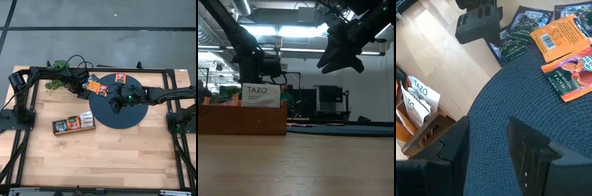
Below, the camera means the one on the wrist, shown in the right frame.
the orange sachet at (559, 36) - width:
7.5 cm
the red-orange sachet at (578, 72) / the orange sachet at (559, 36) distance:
6.9 cm
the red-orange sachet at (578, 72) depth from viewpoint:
24.8 cm
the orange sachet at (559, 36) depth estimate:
27.8 cm
